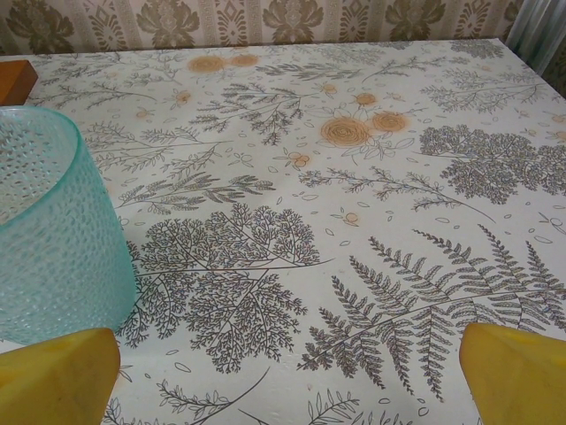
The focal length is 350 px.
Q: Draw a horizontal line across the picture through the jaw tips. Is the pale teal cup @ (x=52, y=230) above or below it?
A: Above.
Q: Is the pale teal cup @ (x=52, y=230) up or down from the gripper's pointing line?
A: Up.
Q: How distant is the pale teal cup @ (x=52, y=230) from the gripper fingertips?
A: 82 millimetres.
